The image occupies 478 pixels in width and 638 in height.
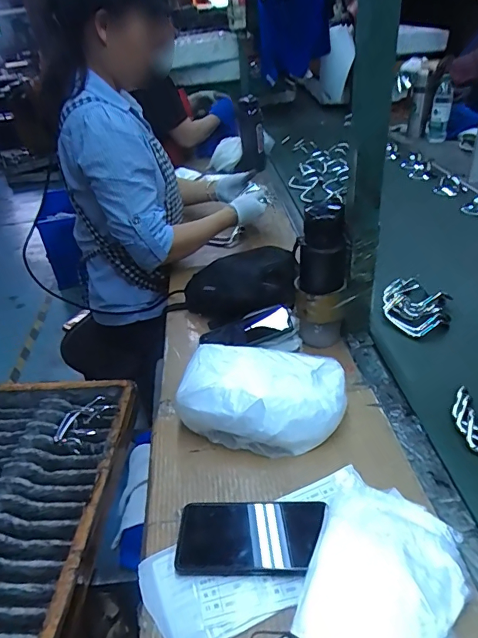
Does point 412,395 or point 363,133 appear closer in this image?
point 363,133

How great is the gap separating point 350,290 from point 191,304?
320mm

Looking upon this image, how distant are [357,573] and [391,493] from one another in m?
0.117

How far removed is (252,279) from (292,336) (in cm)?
14.3

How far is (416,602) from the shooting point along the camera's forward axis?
1.306ft

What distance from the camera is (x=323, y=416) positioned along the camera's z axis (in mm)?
570

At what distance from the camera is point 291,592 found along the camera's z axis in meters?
0.441

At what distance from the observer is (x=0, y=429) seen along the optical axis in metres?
0.957

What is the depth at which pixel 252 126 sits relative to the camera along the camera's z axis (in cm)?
150.2

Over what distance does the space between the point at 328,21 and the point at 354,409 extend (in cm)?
184.9

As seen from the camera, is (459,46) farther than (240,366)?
Yes

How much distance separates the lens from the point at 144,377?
1.263 metres

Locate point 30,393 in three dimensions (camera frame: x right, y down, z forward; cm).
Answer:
(-47.0, 16.7, 101.7)

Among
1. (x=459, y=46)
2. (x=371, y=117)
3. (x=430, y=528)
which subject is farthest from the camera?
(x=459, y=46)

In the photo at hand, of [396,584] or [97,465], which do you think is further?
[97,465]

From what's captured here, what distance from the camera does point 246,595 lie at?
443 millimetres

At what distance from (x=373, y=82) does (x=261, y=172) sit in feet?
3.332

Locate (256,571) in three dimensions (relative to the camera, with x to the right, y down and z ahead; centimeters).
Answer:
(1.7, 25.4, 45.6)

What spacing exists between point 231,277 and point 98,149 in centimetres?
34.6

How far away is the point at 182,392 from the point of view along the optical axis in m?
0.585

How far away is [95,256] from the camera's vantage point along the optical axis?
1056 mm

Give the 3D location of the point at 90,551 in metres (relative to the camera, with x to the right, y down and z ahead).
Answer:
(-0.241, 0.377, 0.731)

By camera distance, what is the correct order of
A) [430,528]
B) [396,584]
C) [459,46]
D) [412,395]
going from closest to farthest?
1. [396,584]
2. [430,528]
3. [412,395]
4. [459,46]
